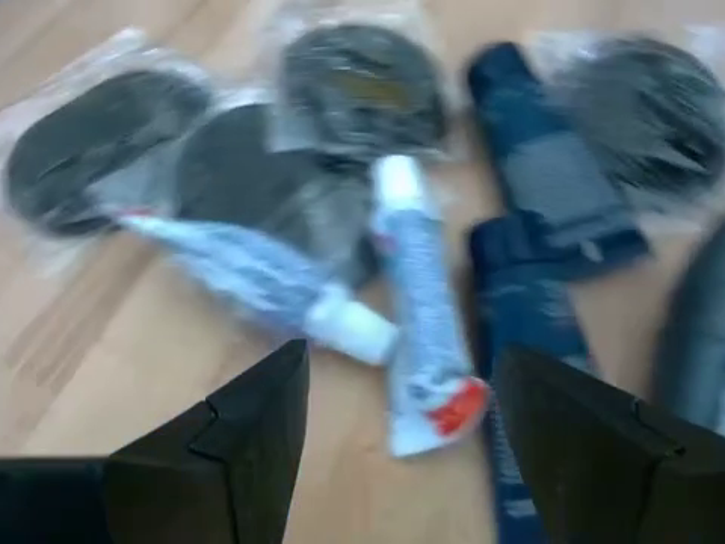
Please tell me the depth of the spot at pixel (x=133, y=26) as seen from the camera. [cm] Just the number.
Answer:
26.6
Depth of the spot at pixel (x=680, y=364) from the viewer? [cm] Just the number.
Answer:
15.3
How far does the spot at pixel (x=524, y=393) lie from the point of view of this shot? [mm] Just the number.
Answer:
92
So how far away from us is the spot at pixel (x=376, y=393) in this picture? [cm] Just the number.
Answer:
16.4
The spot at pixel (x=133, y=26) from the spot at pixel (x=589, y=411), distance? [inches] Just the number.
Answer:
11.5
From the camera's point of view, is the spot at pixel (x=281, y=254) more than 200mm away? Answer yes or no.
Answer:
No.
